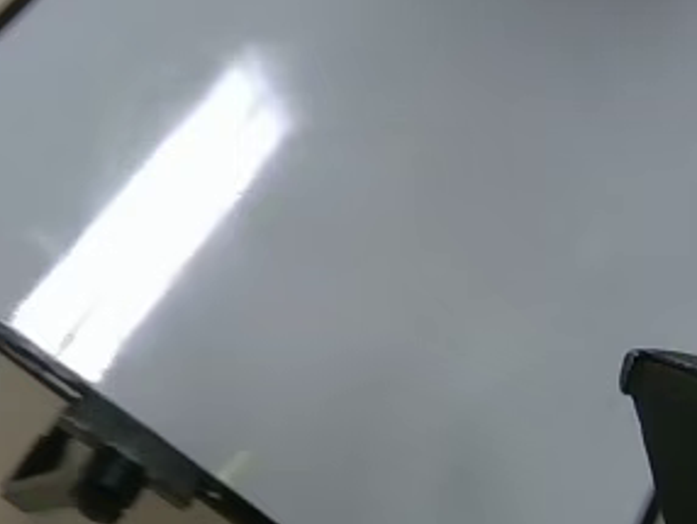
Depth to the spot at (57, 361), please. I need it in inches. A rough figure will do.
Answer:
That's 7 inches.
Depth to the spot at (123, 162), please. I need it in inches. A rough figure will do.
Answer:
That's 8 inches.
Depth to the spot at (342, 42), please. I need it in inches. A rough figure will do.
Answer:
That's 10 inches.
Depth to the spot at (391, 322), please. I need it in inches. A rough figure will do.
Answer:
That's 9 inches.
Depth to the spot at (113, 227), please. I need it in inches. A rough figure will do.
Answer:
That's 8 inches.
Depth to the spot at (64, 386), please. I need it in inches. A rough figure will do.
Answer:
That's 7 inches.
